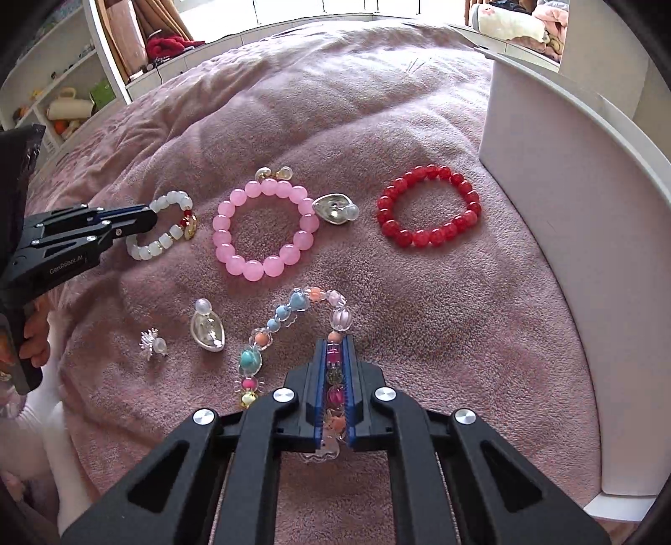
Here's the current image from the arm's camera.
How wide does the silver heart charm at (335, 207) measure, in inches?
about 0.9 in

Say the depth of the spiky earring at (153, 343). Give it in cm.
about 12.8 cm

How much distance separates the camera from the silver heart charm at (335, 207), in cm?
about 15.3 cm

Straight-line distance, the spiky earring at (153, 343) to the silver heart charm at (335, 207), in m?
about 0.143 m

